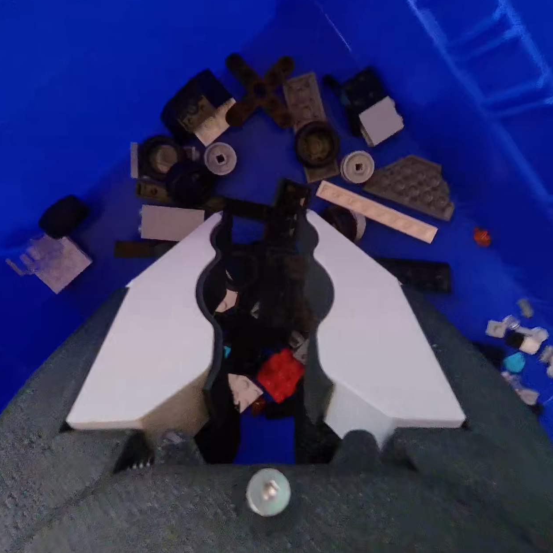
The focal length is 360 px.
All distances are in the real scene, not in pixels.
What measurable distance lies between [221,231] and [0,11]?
75mm

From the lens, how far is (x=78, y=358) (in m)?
0.075

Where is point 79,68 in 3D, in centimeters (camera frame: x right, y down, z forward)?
(-5.6, -5.9, 9.5)

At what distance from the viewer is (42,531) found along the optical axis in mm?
48

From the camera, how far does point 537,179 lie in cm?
13.3

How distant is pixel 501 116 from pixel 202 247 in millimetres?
112

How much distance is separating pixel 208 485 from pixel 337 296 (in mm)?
53

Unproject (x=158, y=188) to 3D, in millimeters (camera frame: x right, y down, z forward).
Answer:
(-57, -43, 167)

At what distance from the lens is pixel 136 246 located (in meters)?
0.164

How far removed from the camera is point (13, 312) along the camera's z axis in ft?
0.483

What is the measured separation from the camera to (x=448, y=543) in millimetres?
49

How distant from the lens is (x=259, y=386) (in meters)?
0.200

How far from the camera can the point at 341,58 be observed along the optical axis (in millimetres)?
161

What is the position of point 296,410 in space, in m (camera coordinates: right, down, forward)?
(0.010, 0.073, 0.204)

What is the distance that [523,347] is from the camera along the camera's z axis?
20.6cm

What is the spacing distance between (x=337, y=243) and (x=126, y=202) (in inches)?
4.40
